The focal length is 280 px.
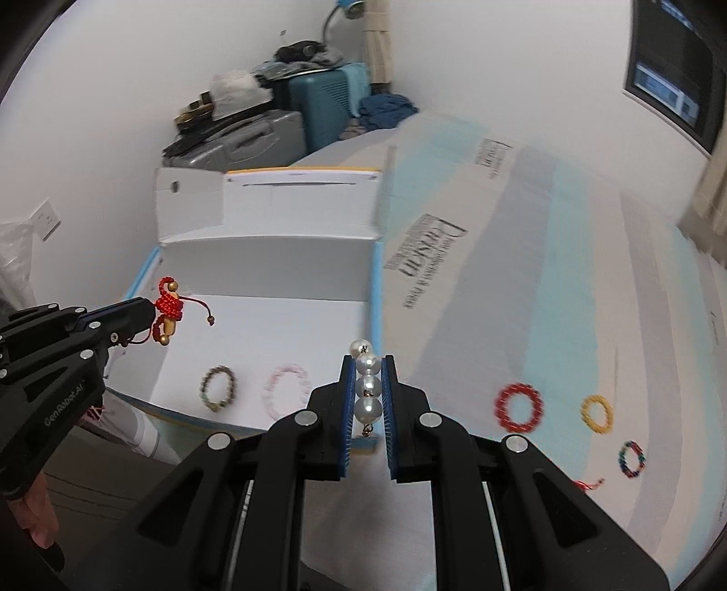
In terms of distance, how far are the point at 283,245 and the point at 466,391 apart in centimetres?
30.4

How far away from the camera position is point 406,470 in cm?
6.1

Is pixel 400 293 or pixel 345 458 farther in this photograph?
pixel 400 293

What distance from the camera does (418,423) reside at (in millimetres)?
73

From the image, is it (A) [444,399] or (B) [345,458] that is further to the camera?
(A) [444,399]

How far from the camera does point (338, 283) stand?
0.399 meters

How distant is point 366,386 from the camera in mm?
116

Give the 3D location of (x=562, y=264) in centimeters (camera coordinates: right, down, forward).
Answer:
(41.7, -7.0, 50.5)

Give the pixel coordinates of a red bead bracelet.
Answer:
(520, 407)

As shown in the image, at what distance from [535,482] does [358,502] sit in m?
0.278

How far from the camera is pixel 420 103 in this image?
1001 mm

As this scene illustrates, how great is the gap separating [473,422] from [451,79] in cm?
119.3

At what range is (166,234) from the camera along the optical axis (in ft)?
1.141

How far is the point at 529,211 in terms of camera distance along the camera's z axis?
629 millimetres

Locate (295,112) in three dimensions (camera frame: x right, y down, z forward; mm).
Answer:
(-248, -608, 759)

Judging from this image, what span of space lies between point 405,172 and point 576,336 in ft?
1.957

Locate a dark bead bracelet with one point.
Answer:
(219, 387)

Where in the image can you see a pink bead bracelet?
[286, 388]

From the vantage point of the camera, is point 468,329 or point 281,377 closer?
point 281,377

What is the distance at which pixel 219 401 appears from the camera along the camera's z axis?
1.026 feet
